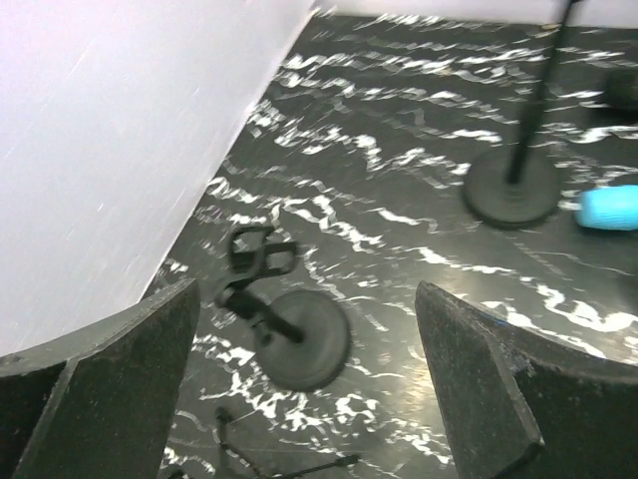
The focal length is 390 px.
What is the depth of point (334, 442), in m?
0.398
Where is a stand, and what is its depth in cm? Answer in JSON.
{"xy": [302, 329], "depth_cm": 43.6}
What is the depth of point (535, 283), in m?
0.406
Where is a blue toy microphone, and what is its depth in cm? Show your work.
Pixel: (608, 209)
Edge pixels: (607, 188), (607, 229)
Size in the image = 229 - 188 = 41 px
Real size: about 4.1 cm
Depth = focal length * real size / size in the image = 390 * 4.1 / 41 = 39.0 cm
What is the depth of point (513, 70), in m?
0.524
